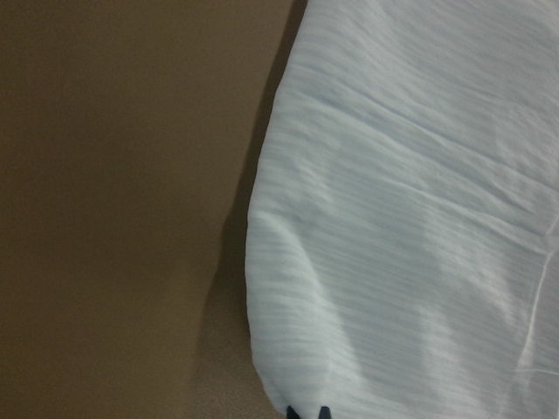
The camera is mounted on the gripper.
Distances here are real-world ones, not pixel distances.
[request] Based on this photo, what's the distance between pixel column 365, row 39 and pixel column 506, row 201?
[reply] about 10.7 centimeters
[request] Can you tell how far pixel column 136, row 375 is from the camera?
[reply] about 16.6 centimeters
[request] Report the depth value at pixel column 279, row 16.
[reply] about 17.4 centimeters
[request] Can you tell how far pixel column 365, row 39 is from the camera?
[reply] about 18.1 centimeters
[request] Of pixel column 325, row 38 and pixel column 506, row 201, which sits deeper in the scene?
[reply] pixel column 506, row 201
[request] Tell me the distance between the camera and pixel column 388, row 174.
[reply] about 18.8 centimeters
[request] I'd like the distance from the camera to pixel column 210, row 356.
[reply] about 17.3 centimeters
